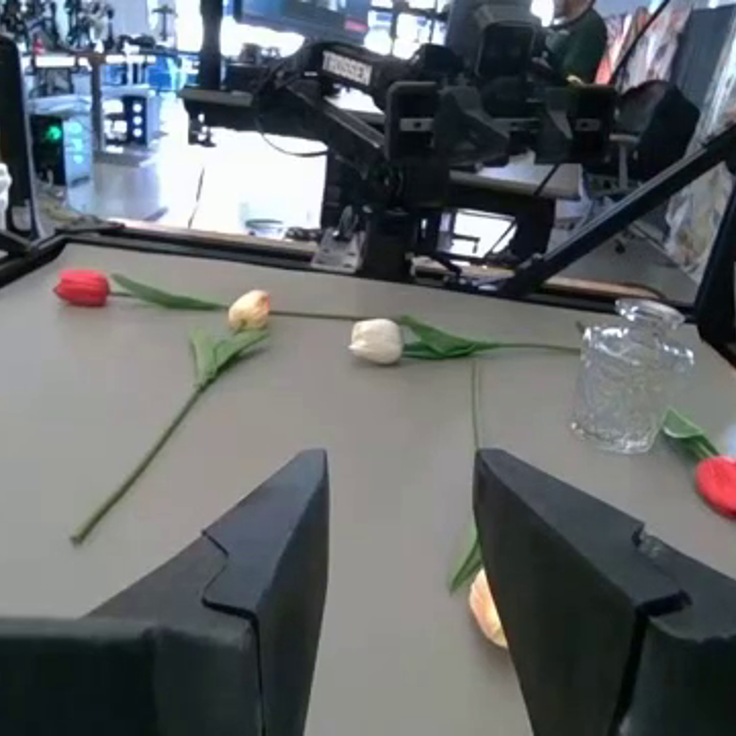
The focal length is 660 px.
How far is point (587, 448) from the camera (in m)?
0.467
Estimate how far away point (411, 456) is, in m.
0.432
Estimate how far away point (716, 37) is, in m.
4.350
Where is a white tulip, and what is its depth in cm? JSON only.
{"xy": [379, 338], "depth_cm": 54.3}
